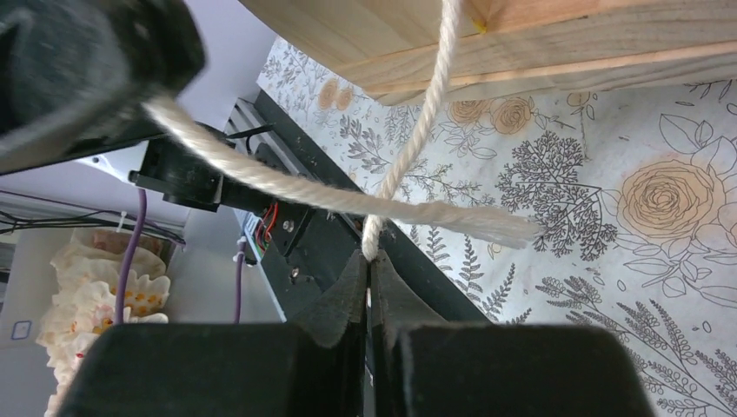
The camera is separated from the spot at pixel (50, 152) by 3.9 inches.
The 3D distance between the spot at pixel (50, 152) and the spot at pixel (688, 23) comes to 6.6 inches.
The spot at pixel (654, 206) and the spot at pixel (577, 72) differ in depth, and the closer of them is the spot at pixel (577, 72).
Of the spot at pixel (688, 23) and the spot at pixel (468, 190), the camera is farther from the spot at pixel (468, 190).
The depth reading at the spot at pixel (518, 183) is 9.4 inches.
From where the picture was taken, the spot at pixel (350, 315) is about 3.3 inches away.
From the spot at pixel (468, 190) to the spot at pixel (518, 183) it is 1.5 inches.
